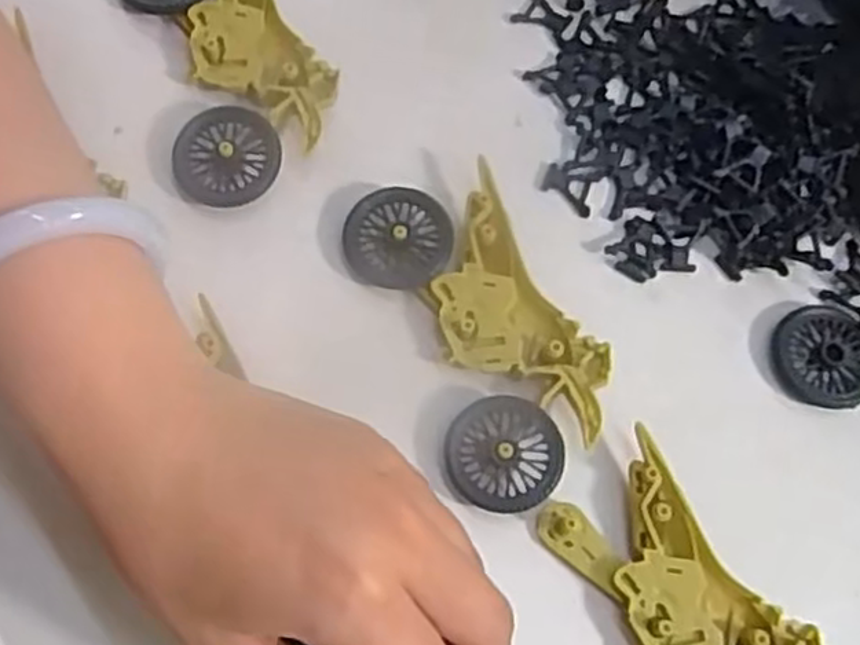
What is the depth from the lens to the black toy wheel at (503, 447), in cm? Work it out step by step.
Opposite edges: (441, 454), (565, 454)
Real size parallel to the image plane: about 4.1 cm
Apparent size = 565 - 441 = 124 px
Focal length: about 910 px
Depth = focal length * real size / apparent size = 910 * 4.1 / 124 = 30.1 cm
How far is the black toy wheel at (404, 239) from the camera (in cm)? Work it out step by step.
Opposite edges: (340, 239), (454, 239)
Real size parallel to the image plane: about 4.1 cm
Apparent size = 454 - 340 = 114 px
Depth = focal length * real size / apparent size = 910 * 4.1 / 114 = 32.7 cm
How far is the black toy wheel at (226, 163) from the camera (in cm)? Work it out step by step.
Opposite edges: (171, 156), (282, 156)
Real size parallel to the image plane: about 4.0 cm
Apparent size = 282 - 171 = 111 px
Depth = focal length * real size / apparent size = 910 * 4.0 / 111 = 32.8 cm
